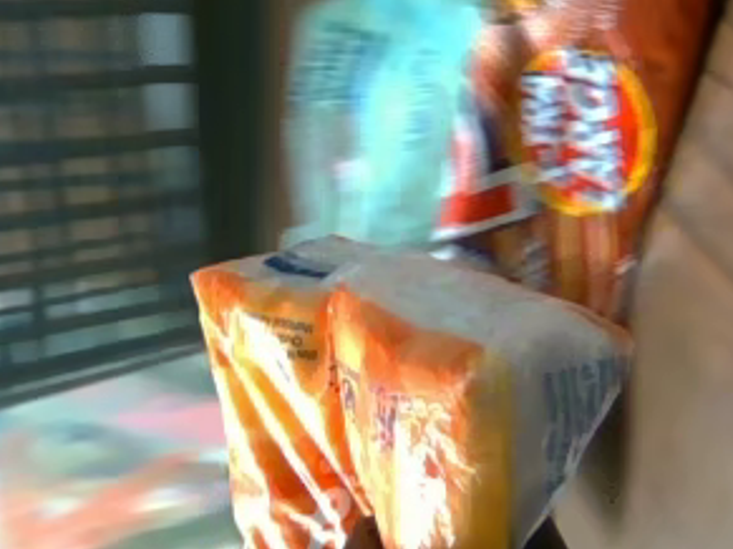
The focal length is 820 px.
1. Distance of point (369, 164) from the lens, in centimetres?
I'd say 18.0 centimetres.
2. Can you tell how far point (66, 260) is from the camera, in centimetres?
It's roughly 46.6 centimetres from the lens.
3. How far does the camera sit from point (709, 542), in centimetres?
14.2 centimetres, roughly.
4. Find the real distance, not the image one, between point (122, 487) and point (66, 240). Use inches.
They're about 29.3 inches apart.
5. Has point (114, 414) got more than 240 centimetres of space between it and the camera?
no
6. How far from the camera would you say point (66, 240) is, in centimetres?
I'd say 45.9 centimetres.
